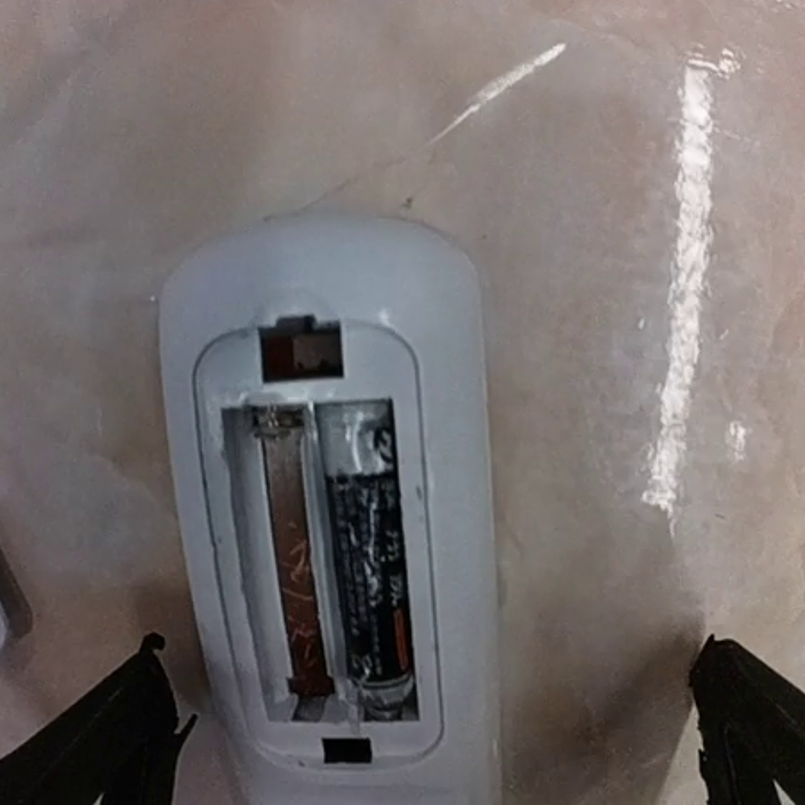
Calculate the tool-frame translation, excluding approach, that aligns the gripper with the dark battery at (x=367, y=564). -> Left 0.9 centimeters and up 3.0 centimeters
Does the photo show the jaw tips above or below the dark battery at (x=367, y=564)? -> Below
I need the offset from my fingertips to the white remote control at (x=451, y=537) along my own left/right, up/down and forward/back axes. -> Right 0.2 centimeters, up 3.4 centimeters and back 0.0 centimeters
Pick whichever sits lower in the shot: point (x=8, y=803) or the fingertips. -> Point (x=8, y=803)
